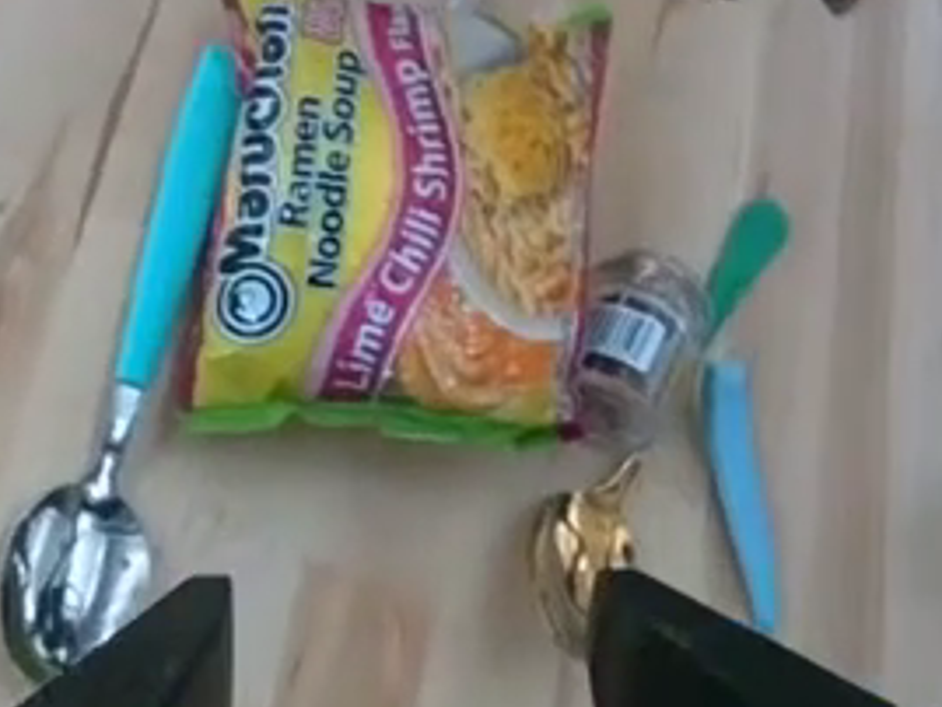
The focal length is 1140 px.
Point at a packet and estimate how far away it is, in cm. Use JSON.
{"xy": [393, 264], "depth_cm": 30.7}
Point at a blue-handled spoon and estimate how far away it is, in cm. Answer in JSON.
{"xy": [75, 565], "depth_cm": 28.3}
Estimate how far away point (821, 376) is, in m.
0.407
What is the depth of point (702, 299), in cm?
35.3
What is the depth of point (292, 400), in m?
0.308
